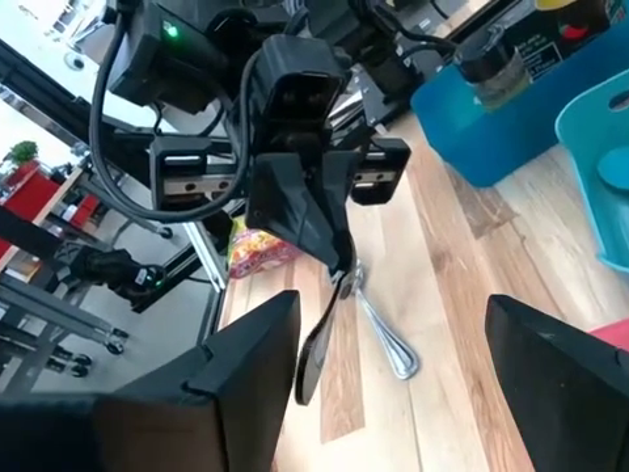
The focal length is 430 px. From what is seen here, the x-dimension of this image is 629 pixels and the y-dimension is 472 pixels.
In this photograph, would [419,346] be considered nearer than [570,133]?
No

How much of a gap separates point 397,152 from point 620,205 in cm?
15.8

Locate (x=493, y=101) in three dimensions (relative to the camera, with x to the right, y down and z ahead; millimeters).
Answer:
(148, -111, 338)

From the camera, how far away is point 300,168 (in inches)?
10.60

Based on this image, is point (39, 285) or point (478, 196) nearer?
point (478, 196)

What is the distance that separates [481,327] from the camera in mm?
299

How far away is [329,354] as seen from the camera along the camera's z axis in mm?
399

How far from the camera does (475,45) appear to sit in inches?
12.93

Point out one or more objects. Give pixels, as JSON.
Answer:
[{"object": "thin black spoon-like utensil", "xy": [313, 344]}]

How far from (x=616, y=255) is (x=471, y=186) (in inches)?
6.85

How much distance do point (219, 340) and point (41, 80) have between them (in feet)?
2.05

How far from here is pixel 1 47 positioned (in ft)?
1.80

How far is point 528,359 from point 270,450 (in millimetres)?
54

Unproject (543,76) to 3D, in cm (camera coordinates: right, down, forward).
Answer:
(17.7, -12.4, 31.3)

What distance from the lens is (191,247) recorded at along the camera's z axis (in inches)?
31.52

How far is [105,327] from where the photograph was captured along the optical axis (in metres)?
3.15

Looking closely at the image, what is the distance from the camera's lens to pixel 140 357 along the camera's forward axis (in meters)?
2.92

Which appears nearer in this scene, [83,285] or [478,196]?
[478,196]
